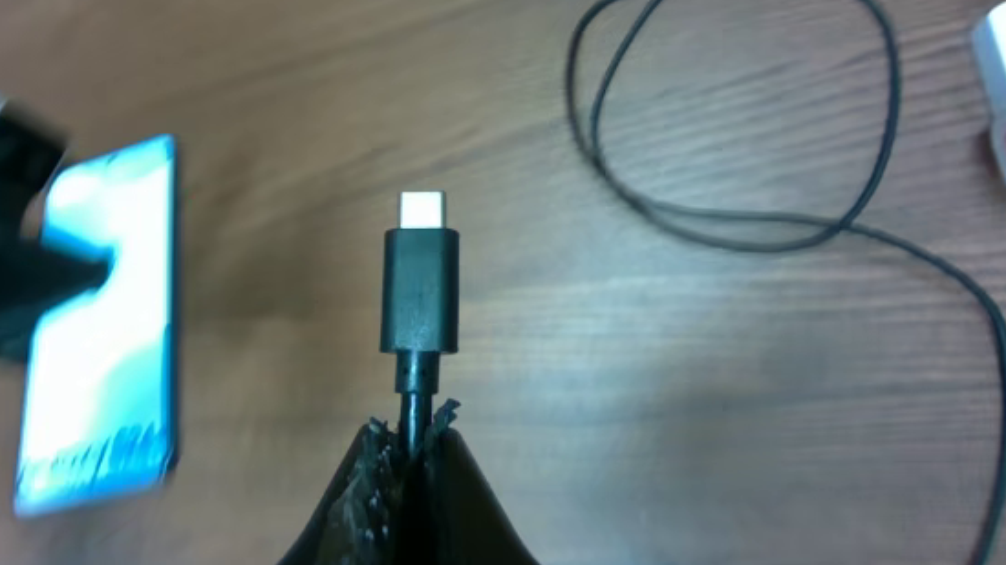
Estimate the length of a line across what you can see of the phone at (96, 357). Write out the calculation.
Actual size ≈ 15.8 cm
Opposite edges: (96, 159), (96, 500)
Apparent size = 500 − 159 = 341 px
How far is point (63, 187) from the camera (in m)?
0.296
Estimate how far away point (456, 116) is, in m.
0.435
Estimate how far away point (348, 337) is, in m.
0.441
